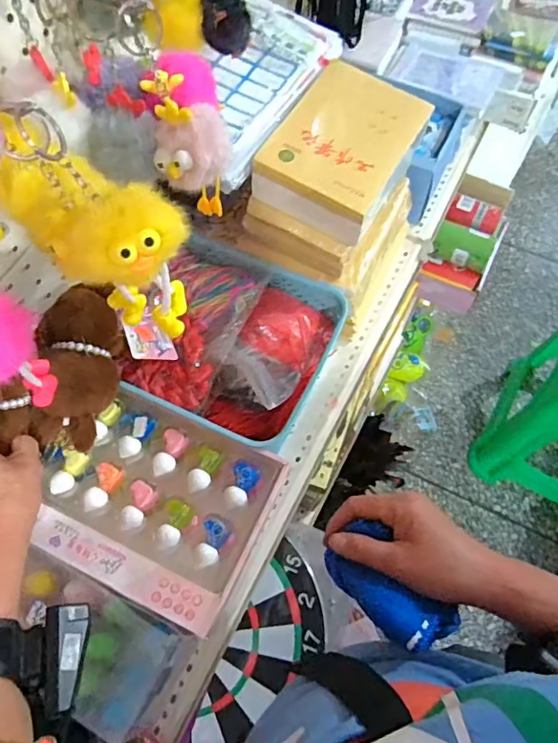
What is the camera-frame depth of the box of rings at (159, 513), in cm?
52.8
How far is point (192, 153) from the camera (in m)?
0.37
